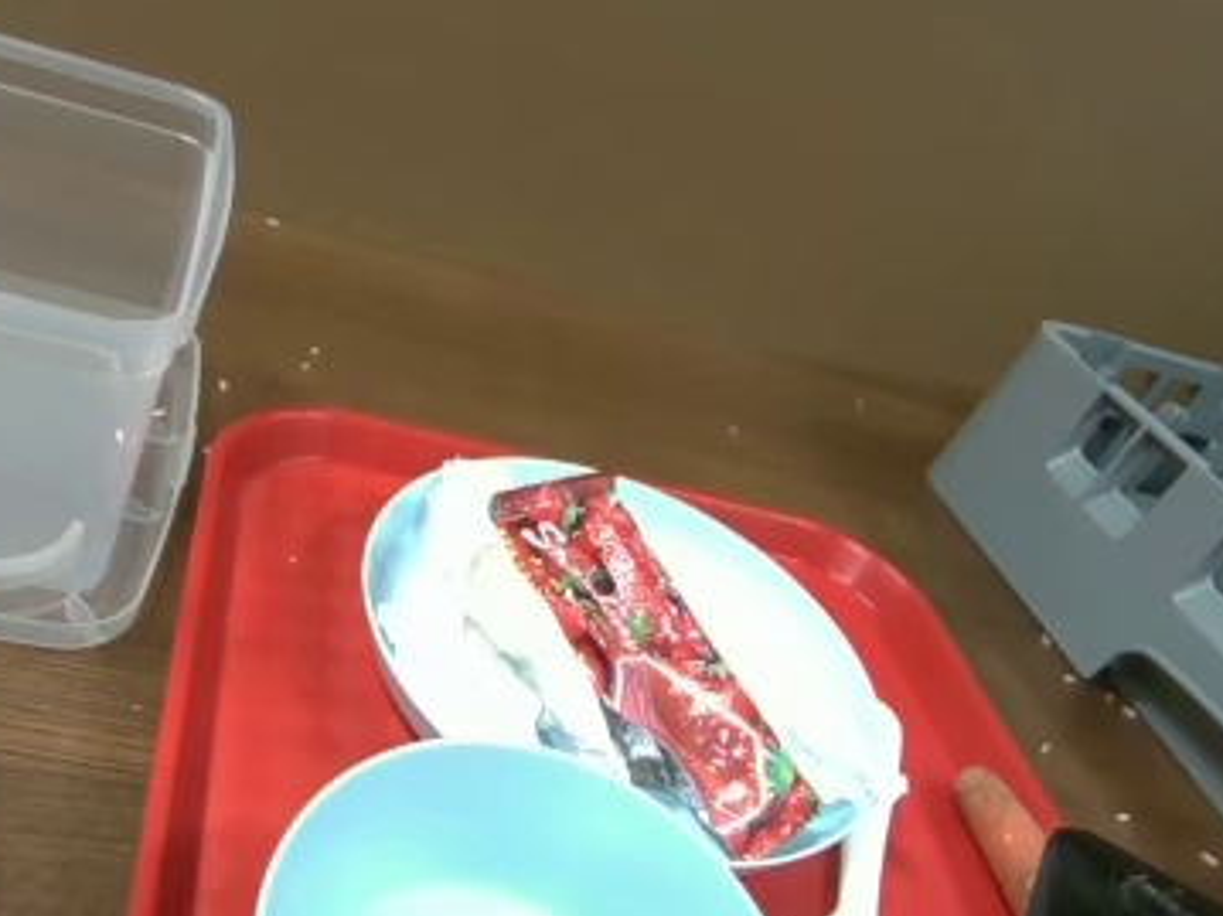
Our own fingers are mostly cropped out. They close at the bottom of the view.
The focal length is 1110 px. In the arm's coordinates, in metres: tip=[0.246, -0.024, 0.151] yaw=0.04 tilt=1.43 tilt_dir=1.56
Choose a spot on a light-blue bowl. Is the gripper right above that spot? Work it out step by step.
Light-blue bowl: pixel (485, 880)
Where the gripper would land: below the image
Offset right in the image ≈ 0.051 m
Offset up in the image ≈ 0.119 m
Image right, in the arm's axes = (cos(yaw), sin(yaw)) = (cos(0.04), sin(0.04)) = (0.999, 0.040)
Image up, in the arm's axes = (-sin(yaw), cos(yaw)) = (-0.040, 0.999)
Move = offset right × image right + offset up × image up = 0.051 × (0.999, 0.040) + 0.119 × (-0.040, 0.999) = (0.046, 0.121) m
Target = tip + move = (0.246, -0.024) + (0.046, 0.121) = (0.292, 0.097) m
Distance to move = √(0.046² + 0.121²) = 0.129 m
Lined up (within 0.02 m)? 0.129 ≥ 0.02, so no
